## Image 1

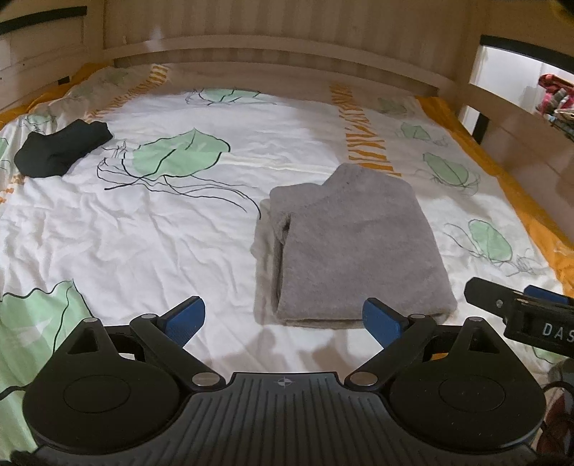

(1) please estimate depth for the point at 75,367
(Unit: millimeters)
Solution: I'd estimate 51 mm.
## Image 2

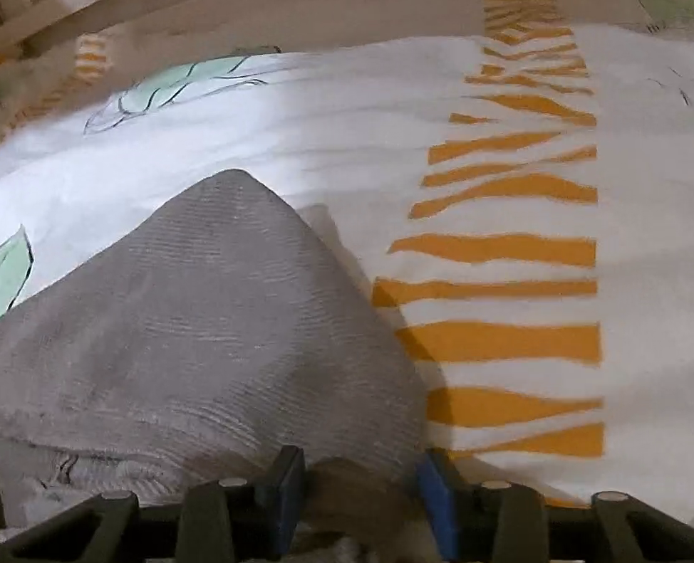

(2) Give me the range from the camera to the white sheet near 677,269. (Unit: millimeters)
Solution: Depth: 191 mm.
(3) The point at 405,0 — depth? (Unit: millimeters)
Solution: It's about 654 mm away.
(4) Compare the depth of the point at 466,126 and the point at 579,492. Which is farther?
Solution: The point at 466,126, by depth.
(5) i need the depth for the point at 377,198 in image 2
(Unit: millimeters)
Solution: 295 mm or so.
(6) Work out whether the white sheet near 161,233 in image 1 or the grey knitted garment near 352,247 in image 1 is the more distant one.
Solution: The more distant is the white sheet.
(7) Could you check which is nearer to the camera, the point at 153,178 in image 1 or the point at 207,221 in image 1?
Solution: The point at 207,221 in image 1 is nearer the lens.
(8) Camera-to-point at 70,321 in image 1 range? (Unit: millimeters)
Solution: 217 mm or so.
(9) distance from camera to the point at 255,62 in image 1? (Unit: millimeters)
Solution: Roughly 1049 mm from the viewpoint.
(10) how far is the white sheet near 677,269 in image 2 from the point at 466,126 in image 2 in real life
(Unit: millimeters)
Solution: Around 182 mm.
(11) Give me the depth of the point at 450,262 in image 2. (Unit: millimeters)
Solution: Somewhere near 235 mm.
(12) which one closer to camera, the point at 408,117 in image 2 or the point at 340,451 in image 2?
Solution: The point at 340,451 in image 2 is in front.
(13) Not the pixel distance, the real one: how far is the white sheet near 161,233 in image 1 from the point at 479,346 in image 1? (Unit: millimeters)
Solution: I'd say 361 mm.
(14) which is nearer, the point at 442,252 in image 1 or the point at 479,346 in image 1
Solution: the point at 479,346 in image 1
